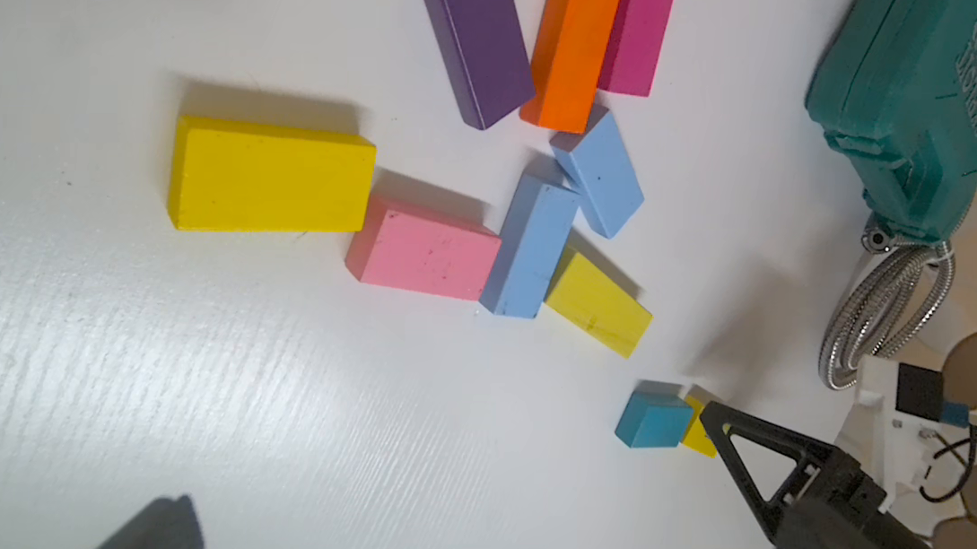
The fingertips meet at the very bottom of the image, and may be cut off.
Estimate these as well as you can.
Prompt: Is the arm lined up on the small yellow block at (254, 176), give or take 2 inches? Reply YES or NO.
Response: NO

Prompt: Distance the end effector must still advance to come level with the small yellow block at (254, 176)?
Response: Around 10.3 centimeters forward.

